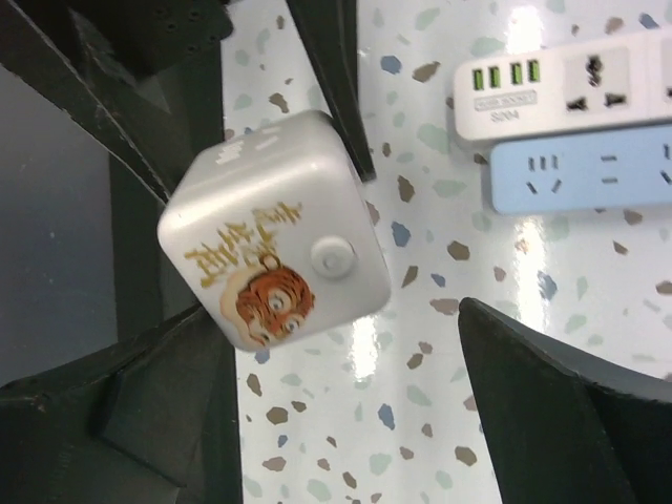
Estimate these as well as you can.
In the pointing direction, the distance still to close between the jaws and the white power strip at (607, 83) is 6 inches.
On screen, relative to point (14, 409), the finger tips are higher.
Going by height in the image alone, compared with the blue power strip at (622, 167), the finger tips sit lower.
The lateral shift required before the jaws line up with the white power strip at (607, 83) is 6 inches to the right.
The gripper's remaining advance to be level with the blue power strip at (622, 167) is 4 inches.
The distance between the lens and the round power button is 5 inches.
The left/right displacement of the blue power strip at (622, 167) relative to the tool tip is 6 inches to the right.
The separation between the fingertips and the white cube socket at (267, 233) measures 2 inches.
